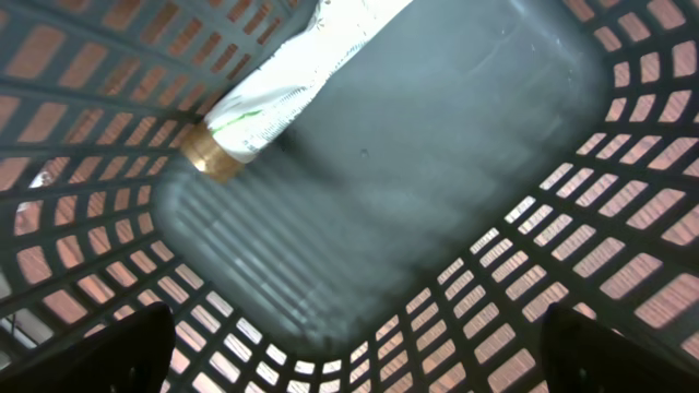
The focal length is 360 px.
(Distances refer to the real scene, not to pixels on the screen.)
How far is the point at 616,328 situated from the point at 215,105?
0.274m

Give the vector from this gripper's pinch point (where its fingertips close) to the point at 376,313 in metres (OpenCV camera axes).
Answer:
(0.024, 0.071, 0.223)

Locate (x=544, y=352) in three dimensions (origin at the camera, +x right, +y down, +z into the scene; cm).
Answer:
(4.8, 3.8, 8.6)

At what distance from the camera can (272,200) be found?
0.312 m

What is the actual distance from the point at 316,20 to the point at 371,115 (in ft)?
0.279

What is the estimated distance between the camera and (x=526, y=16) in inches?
10.66

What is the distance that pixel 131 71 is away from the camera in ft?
0.619

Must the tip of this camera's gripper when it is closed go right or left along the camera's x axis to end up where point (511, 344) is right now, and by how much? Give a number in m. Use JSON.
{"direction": "right", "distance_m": 0.086}

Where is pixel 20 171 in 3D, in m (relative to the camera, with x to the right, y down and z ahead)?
(-0.171, -0.013, 0.181)

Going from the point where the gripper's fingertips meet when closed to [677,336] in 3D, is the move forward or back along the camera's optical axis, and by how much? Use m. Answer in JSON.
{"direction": "forward", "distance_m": 0.034}

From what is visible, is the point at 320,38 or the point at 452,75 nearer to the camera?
the point at 320,38

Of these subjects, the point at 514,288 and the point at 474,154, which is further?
the point at 474,154

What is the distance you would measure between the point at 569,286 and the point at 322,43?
0.685ft

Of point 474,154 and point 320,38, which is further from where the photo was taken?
point 474,154

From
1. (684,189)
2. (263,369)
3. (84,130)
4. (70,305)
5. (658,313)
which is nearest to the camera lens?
(658,313)

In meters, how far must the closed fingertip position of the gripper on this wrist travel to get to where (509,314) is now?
0.144

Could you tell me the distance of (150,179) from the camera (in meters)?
0.289

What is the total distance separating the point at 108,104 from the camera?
0.635 feet

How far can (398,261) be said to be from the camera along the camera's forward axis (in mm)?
313

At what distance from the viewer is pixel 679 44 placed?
20.4 cm

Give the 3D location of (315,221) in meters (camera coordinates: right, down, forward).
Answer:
(-0.031, 0.021, 0.313)

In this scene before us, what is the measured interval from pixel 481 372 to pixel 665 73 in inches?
8.39

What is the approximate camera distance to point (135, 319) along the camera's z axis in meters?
0.082

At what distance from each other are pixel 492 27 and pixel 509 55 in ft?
0.083

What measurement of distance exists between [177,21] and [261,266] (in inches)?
8.21

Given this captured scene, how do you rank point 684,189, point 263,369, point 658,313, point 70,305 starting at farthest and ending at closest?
point 263,369, point 70,305, point 684,189, point 658,313

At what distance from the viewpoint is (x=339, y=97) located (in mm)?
294
